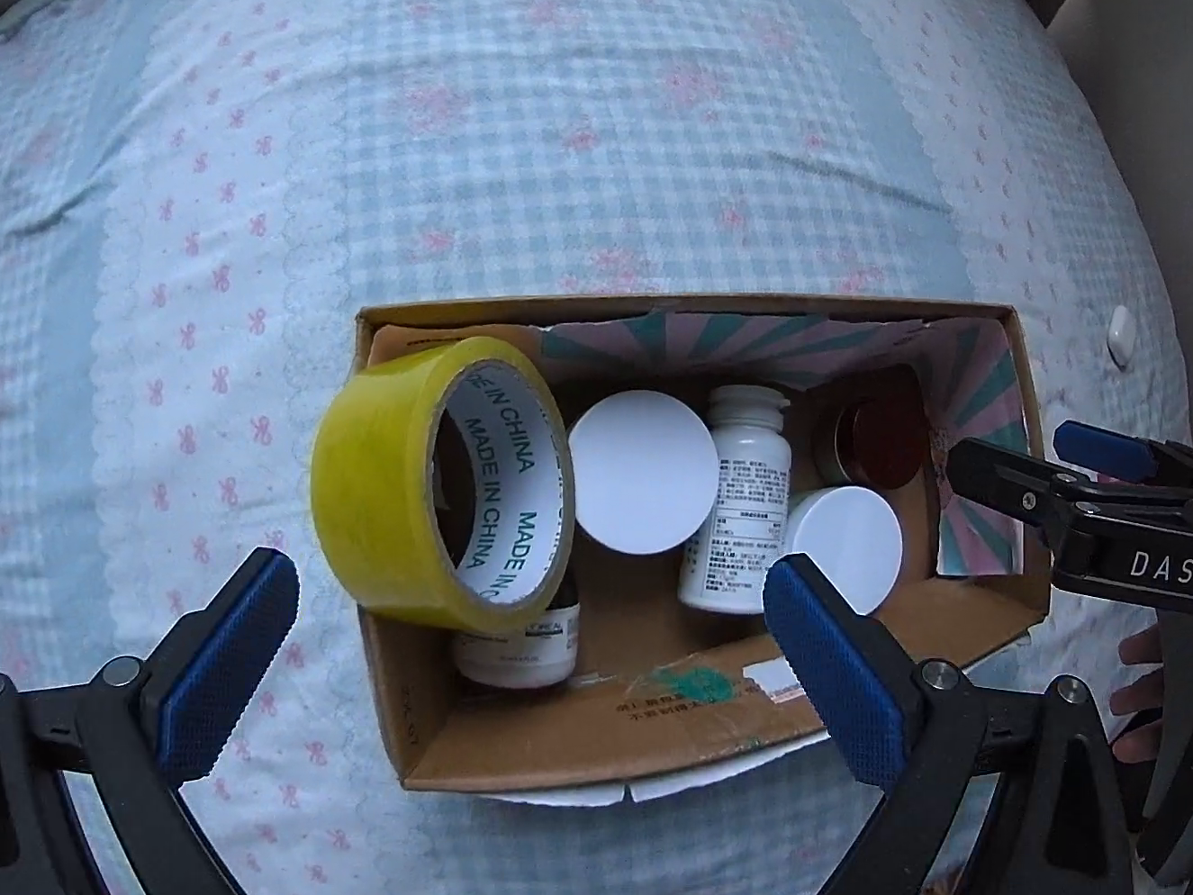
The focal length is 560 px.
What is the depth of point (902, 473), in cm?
23.8
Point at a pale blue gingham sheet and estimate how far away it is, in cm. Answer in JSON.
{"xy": [105, 243], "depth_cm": 27.6}
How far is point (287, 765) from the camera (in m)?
0.232
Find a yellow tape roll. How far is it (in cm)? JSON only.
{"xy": [375, 523], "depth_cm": 14.1}
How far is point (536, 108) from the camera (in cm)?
30.3
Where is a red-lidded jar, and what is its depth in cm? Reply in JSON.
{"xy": [871, 442], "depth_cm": 23.9}
